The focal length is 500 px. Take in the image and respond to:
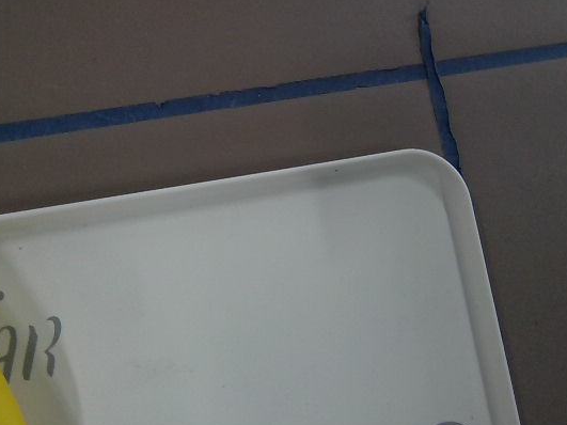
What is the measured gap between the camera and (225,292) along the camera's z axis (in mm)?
272

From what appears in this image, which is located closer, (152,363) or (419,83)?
(152,363)

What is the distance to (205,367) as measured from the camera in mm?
267

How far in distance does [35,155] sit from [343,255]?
177mm

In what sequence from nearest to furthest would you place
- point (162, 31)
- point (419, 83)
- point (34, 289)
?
point (34, 289)
point (162, 31)
point (419, 83)

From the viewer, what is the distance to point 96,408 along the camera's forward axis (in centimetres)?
25.6

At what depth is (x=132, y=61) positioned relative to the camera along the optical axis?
10.93 inches

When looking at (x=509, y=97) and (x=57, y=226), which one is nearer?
(x=57, y=226)

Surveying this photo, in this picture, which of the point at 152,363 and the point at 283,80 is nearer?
the point at 152,363

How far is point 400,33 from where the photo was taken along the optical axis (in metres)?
0.306

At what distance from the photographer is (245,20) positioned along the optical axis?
0.954ft

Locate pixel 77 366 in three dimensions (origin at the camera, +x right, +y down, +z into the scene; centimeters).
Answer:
(-10.6, 8.0, 25.6)

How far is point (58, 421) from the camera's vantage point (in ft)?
0.827

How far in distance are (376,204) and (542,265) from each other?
11.2cm

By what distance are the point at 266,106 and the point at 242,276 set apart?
9.9 centimetres

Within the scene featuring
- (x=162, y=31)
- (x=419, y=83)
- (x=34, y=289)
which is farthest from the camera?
(x=419, y=83)

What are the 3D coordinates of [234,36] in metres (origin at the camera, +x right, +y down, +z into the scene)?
(-0.029, -0.103, 0.289)

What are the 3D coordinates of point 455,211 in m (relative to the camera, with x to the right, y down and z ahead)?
(0.102, 0.000, 0.295)

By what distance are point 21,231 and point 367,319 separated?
0.193 m

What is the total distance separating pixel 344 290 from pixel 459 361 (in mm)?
79

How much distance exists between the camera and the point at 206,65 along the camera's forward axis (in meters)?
0.284

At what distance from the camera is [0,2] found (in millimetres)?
269

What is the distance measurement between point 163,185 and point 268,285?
8.0 centimetres
